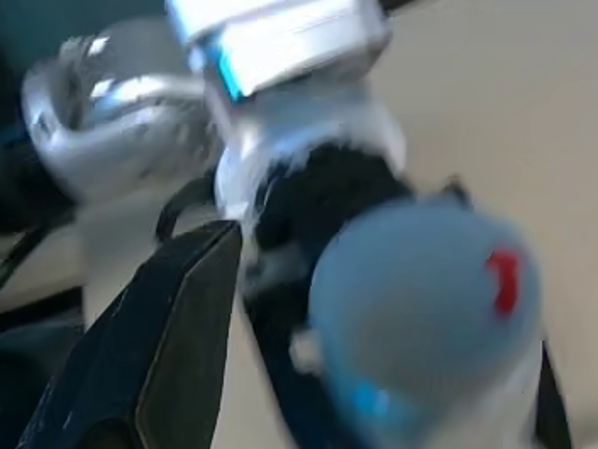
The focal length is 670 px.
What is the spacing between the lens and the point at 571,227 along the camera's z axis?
1.365 ft

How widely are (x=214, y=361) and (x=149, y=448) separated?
0.03m

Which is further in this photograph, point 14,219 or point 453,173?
point 453,173

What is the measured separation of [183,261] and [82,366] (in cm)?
2.3

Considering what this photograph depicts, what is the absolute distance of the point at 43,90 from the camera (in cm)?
28.0

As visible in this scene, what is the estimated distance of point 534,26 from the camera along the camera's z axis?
2.021ft

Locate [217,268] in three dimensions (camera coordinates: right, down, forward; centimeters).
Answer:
(-1.3, 0.7, 11.4)

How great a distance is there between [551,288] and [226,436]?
0.665ft

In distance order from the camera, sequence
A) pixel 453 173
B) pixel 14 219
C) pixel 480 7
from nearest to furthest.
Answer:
pixel 14 219 < pixel 453 173 < pixel 480 7

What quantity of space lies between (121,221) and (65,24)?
890mm

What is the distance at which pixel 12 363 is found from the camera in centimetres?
107.9

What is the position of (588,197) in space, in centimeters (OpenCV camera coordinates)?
(19.6, -1.8, 43.2)

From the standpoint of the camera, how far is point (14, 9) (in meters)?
1.22

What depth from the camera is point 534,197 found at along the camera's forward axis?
17.40 inches

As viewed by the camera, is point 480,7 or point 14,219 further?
point 480,7

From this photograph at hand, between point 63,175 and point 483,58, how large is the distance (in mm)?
421

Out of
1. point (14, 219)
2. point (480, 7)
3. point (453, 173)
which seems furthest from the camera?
point (480, 7)

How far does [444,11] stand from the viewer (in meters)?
0.67

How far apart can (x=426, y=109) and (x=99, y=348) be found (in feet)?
1.59

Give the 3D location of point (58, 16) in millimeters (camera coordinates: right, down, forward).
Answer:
(-429, -377, 1248)

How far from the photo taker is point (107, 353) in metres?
0.09

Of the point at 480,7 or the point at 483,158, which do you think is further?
the point at 480,7

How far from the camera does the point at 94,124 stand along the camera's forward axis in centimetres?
28.2
